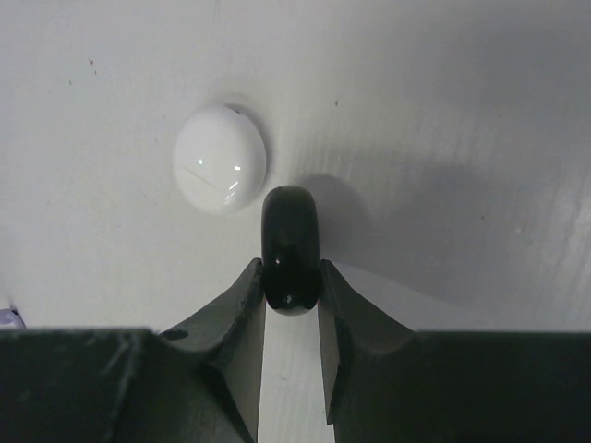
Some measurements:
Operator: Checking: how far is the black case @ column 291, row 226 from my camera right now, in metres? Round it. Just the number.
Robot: 0.12
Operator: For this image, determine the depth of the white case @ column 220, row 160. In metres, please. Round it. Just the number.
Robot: 0.16
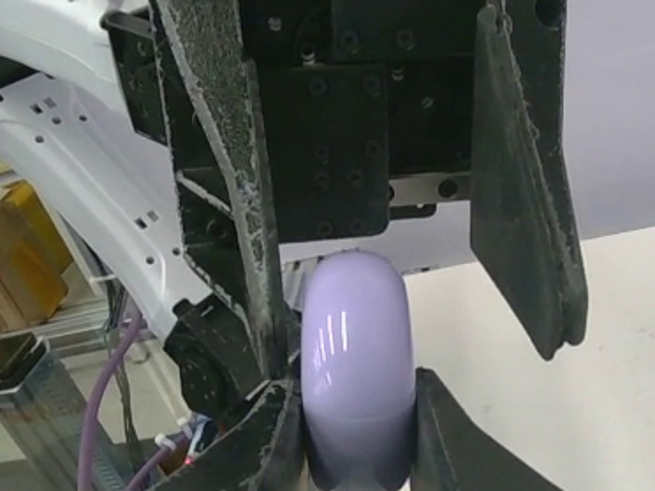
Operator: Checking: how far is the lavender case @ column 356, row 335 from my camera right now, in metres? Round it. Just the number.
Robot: 0.12
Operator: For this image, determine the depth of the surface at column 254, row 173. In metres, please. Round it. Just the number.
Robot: 0.14
